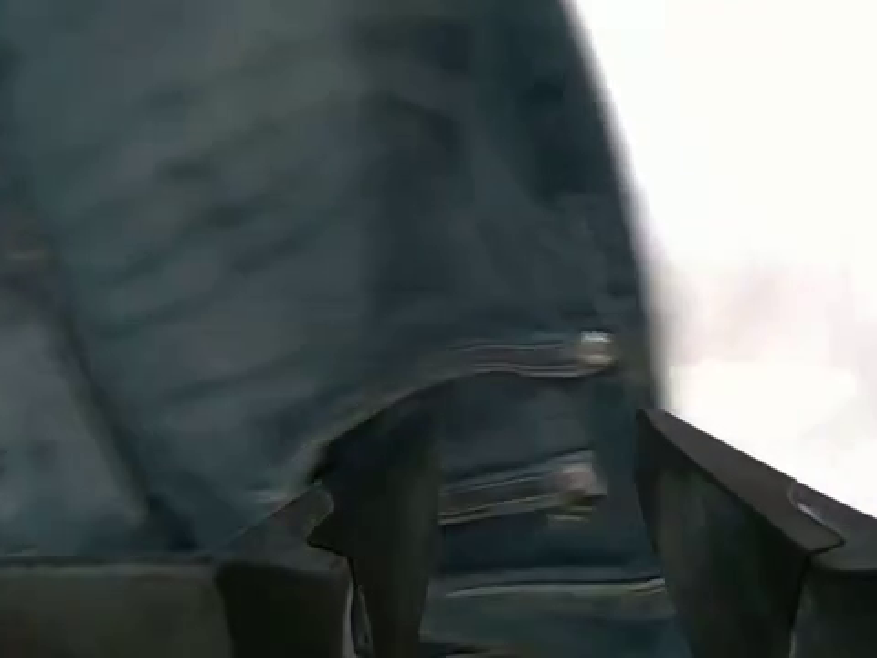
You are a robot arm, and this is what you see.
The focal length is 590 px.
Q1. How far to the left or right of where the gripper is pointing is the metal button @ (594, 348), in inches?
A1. right: 1.1 inches

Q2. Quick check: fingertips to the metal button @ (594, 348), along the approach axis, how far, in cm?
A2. ~8.6 centimetres

